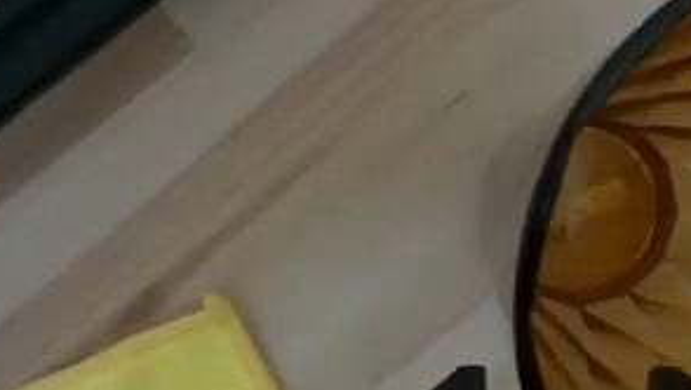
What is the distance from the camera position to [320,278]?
9.73 inches

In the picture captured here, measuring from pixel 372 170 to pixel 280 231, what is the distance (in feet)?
0.113

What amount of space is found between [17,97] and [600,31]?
174 mm

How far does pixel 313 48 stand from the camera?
24.3cm

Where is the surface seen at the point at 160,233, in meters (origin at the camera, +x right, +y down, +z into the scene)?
(-0.055, 0.013, 0.250)

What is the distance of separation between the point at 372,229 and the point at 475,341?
0.164 ft

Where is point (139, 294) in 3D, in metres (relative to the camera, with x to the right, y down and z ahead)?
(-0.062, 0.032, 0.251)

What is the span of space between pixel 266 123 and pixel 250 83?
0.042ft

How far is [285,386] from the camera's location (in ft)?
0.821

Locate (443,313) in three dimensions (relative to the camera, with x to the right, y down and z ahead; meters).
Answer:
(0.032, 0.039, 0.245)

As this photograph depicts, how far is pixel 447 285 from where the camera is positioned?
245 millimetres

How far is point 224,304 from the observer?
0.245m

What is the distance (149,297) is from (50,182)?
0.145 ft

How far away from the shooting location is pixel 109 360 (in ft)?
0.815

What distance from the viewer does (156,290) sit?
25.1 centimetres

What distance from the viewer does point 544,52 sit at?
0.239 metres

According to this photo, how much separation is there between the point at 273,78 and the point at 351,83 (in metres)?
0.023

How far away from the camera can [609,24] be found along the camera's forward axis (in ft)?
0.776
